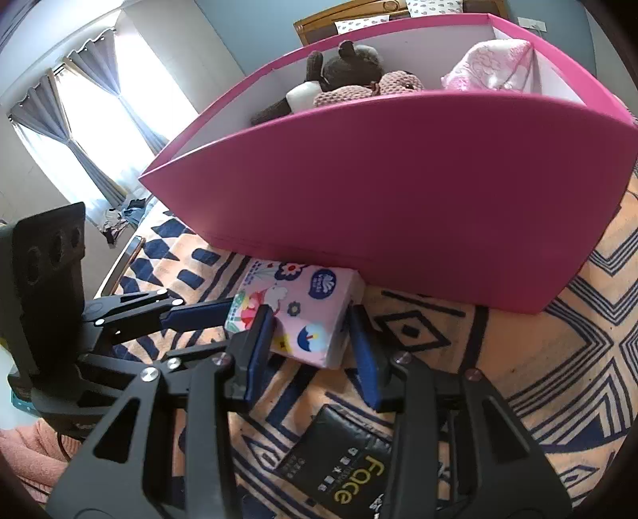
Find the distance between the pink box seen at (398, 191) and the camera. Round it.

0.07 m

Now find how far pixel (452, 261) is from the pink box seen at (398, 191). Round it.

0.04 m

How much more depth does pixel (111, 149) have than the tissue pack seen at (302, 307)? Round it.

1.49 m

